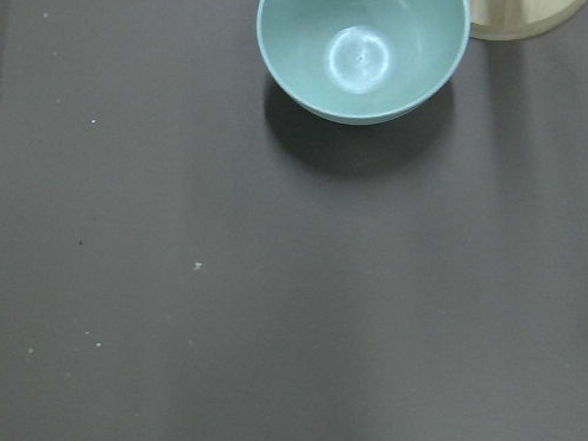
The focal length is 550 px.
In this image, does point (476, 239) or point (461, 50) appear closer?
point (461, 50)

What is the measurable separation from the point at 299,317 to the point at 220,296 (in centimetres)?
5.7

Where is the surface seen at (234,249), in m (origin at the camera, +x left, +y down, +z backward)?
(0.042, 0.020, -0.387)

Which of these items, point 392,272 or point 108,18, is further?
point 108,18

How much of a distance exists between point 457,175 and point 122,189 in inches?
9.48

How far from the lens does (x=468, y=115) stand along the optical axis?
38.7 centimetres

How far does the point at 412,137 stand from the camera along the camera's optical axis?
1.275ft

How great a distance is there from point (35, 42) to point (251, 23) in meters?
0.174

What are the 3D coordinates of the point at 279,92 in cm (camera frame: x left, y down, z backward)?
(1.1, -9.5, -40.5)

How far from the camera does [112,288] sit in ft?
1.286

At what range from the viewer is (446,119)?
1.274ft

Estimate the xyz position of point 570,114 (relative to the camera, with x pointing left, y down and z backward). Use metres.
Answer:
(-0.192, -0.073, -0.379)

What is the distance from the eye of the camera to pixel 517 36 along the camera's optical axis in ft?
1.287

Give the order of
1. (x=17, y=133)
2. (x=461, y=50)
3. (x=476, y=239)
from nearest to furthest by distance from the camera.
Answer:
(x=461, y=50) → (x=476, y=239) → (x=17, y=133)

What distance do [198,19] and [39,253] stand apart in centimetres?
21.3

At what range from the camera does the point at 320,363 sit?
367mm

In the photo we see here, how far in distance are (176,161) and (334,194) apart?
119mm

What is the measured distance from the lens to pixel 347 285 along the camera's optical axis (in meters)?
0.375

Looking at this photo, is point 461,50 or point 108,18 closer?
point 461,50

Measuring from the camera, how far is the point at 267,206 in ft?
1.281

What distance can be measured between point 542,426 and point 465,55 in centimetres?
25.5

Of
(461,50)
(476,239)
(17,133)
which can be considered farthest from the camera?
(17,133)

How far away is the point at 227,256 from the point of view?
38.7 centimetres
